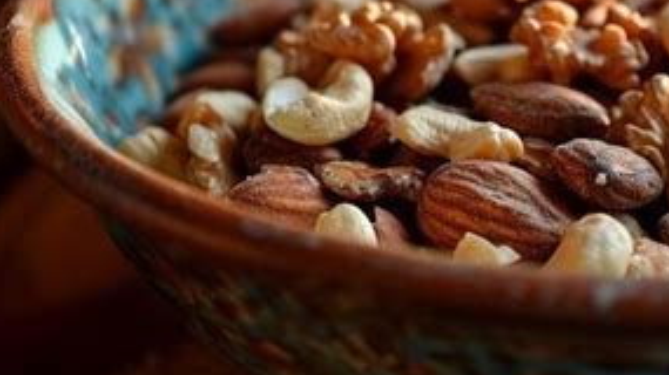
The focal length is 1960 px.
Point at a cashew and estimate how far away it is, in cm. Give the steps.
Pixel: (456, 137)
Endpoints: (393, 125), (522, 148)
Span in the image = sqrt((522 - 393)**2 + (148 - 125)**2) = 131 px
Actual span ~ 2.0 cm
Distance = focal length * actual span / span in the image = 1960 * 2.0 / 131 = 29.9 cm
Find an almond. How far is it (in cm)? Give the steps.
Pixel: (491, 207)
Endpoints: (421, 195), (571, 221)
Span in the image = sqrt((571 - 421)**2 + (221 - 195)**2) = 152 px
Actual span ~ 2.1 cm
Distance = focal length * actual span / span in the image = 1960 * 2.1 / 152 = 27.1 cm
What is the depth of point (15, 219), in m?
0.424
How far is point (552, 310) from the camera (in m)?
0.228
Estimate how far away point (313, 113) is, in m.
0.298
